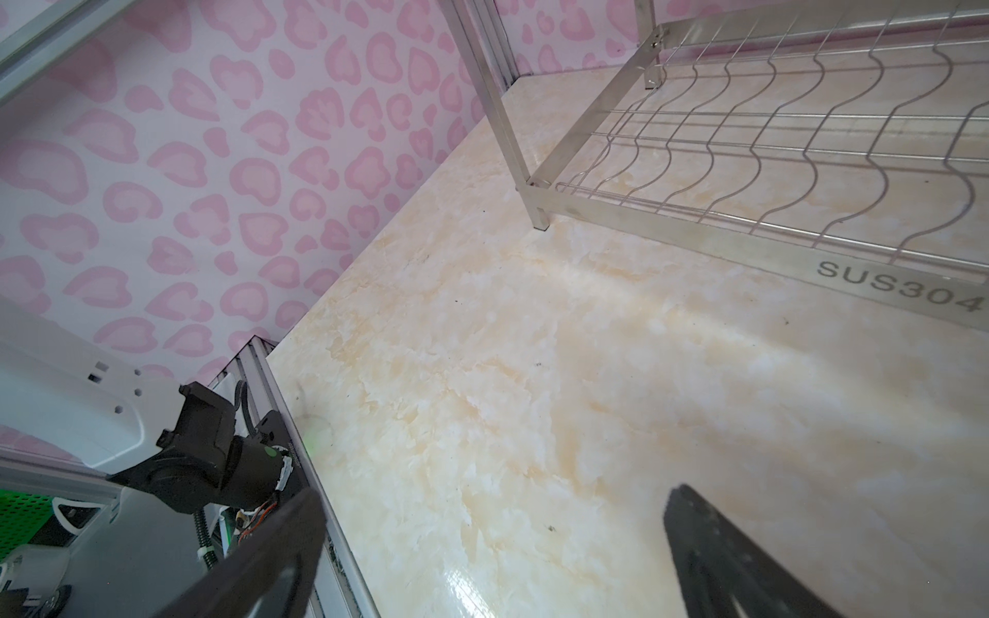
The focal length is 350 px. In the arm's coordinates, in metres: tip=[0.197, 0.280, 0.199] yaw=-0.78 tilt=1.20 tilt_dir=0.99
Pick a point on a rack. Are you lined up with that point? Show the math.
Rack: pixel (798, 157)
Spot straight below the gripper: (621, 568)
Gap right in the image ≈ 0.234 m
Gap up in the image ≈ 0.291 m
Image right, in the arm's axes = (cos(yaw), sin(yaw)) = (cos(-0.78), sin(-0.78)) = (0.711, -0.703)
Image up, in the arm's axes = (-sin(yaw), cos(yaw)) = (0.703, 0.711)
Move = gap right * image right + gap up * image up = 0.234 * (0.711, -0.703) + 0.291 * (0.703, 0.711) = (0.371, 0.042) m
New position = tip + move = (0.197, 0.280) + (0.371, 0.042) = (0.568, 0.322) m
Length of the move = sqrt(0.371^2 + 0.042^2) = 0.373 m
Lined up (within 0.02 m)? 0.373 >= 0.02, so no
